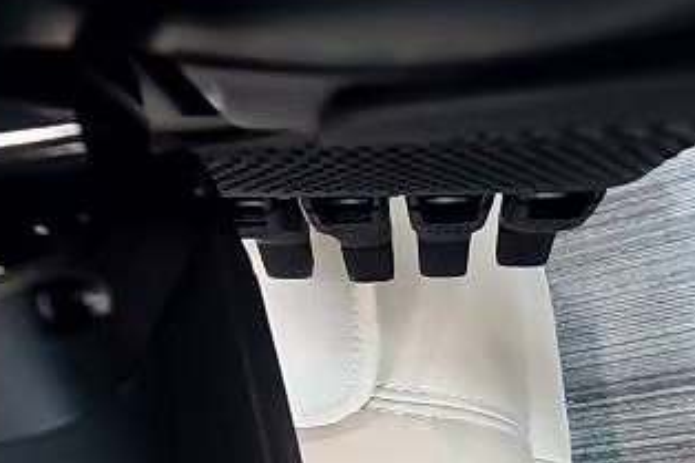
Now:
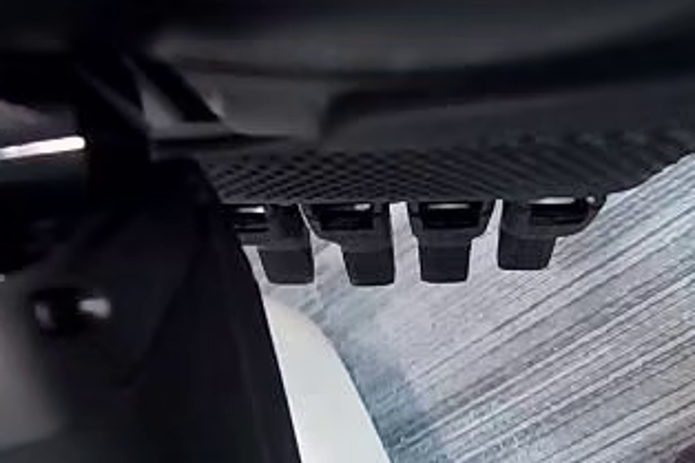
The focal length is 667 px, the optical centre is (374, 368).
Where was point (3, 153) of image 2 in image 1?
moved
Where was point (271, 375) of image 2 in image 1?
on the gripper
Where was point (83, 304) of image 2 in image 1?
on the gripper
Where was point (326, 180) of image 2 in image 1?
on the gripper
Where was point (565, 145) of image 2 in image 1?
on the gripper
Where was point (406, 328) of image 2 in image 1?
[616, 286]
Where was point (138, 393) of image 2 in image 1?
on the gripper
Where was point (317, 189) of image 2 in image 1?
on the gripper
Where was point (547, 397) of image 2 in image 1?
out of view
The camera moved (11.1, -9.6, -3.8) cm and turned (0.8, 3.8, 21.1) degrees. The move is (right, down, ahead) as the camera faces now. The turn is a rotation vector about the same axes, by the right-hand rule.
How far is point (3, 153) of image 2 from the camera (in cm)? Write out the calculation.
Match in image 1: it moved, so can't triangulate
Estimated depth ≈ 4.6 cm
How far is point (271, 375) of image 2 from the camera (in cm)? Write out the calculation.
Match in image 1: it moves with the camera, so can't triangulate
Estimated depth ≈ 6.8 cm
